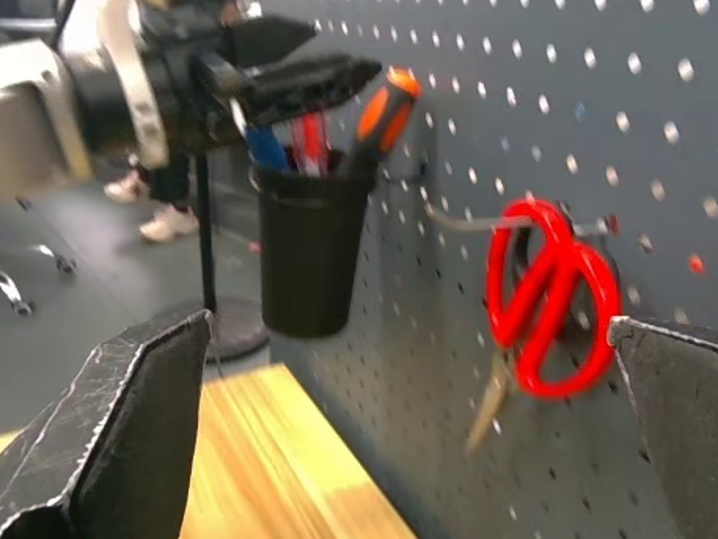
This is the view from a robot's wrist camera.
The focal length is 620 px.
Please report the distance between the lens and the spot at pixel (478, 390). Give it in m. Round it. approx. 0.38 m
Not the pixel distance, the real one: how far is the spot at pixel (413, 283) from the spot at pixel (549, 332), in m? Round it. approx. 0.16 m
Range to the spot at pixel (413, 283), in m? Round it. approx. 0.43 m
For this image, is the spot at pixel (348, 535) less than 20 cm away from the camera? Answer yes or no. no
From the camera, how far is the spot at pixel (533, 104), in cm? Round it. approx. 29 cm
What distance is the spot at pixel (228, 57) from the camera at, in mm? approx. 346 mm
